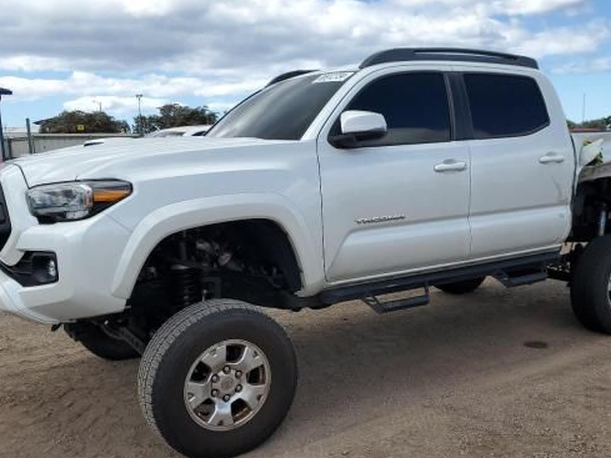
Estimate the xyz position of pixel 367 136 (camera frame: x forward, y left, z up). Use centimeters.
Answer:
(389, -37, 55)

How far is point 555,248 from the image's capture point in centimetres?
510

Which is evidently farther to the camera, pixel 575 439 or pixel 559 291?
pixel 559 291

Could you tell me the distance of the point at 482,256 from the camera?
463 cm

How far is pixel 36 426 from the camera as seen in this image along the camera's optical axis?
4.01 meters

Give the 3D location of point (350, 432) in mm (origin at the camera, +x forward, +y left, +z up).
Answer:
(3773, -262, -1185)

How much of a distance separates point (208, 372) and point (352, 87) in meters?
1.96

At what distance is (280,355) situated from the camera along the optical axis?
3567 millimetres

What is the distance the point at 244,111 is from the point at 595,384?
3.16 meters

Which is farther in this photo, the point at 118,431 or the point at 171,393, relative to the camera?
the point at 118,431

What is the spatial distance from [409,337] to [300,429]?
2.00 metres

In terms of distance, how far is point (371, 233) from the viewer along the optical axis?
4041mm

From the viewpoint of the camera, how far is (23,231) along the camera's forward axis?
331 centimetres

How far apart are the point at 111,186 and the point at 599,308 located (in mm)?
3993

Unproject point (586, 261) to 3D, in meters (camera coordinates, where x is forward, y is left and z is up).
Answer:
(5.31, -2.32, -0.27)

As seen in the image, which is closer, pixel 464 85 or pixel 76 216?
pixel 76 216

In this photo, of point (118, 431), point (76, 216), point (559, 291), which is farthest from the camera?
point (559, 291)

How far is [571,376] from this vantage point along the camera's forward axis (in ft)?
14.8

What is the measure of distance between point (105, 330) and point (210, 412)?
108cm

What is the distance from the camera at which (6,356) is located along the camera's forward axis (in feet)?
17.3

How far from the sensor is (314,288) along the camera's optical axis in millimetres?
3925

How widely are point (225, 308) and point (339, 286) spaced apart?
2.79 feet

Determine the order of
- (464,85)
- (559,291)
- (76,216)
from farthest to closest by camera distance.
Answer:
(559,291)
(464,85)
(76,216)
